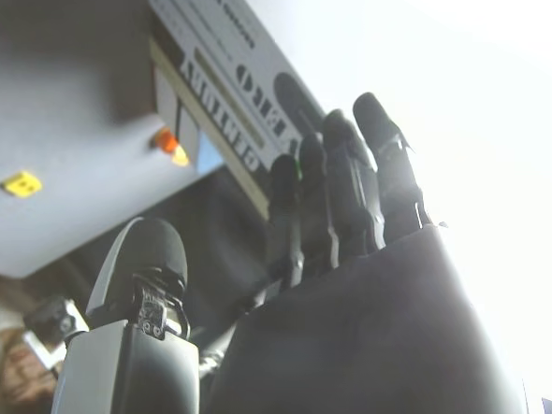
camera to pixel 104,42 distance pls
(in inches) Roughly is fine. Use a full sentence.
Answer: Pixel 104,42 appears at a camera distance of 11 inches.
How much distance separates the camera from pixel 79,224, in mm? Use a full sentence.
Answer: In this image, the depth of pixel 79,224 is roughly 631 millimetres.
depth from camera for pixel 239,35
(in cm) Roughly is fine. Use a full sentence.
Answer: Pixel 239,35 sits 21 centimetres from the camera.
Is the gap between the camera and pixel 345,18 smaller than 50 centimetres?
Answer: yes
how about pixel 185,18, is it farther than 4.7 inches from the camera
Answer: yes
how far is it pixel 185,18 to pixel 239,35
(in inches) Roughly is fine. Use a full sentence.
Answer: Going straight from pixel 185,18 to pixel 239,35 covers 3 inches.
